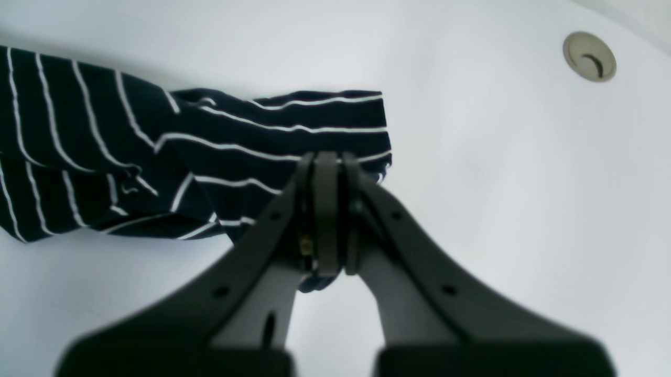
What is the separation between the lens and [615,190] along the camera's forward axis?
0.892ft

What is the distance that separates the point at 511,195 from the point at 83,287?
14.04 inches

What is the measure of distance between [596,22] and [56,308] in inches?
22.98

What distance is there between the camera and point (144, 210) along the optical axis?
0.705 ft

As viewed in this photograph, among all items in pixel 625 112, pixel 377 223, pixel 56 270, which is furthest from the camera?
pixel 625 112

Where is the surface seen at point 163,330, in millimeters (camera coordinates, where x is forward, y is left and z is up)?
(48, 29, -24)

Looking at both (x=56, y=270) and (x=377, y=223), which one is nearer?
(x=377, y=223)

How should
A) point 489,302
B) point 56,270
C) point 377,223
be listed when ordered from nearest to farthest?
point 489,302 < point 377,223 < point 56,270

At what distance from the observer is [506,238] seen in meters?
0.250

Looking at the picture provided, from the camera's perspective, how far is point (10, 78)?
228mm

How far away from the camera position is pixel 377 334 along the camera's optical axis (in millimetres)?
224

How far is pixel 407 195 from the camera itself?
0.822ft

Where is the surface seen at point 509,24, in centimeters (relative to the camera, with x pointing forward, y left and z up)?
(30.8, -18.7, 17.8)

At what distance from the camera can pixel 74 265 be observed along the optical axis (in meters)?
0.214

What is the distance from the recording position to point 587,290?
0.247m

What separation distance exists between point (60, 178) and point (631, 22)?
0.600 m

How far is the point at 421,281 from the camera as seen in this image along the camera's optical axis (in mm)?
61

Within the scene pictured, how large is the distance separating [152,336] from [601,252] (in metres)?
0.342

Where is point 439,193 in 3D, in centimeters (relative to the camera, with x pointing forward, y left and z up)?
(25.4, -9.0, -0.4)

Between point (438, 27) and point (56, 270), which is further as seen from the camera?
point (438, 27)

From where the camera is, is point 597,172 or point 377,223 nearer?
point 377,223

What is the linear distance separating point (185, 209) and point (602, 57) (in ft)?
1.460

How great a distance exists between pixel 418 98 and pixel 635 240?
24.0 centimetres
